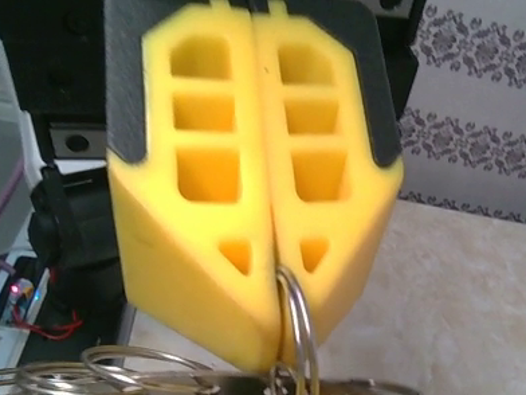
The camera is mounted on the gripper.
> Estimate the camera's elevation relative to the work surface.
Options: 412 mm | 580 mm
412 mm
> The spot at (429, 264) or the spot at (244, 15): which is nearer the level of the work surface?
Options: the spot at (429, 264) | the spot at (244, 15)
the spot at (429, 264)
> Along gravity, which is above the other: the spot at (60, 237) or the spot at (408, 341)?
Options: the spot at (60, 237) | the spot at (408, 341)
the spot at (60, 237)
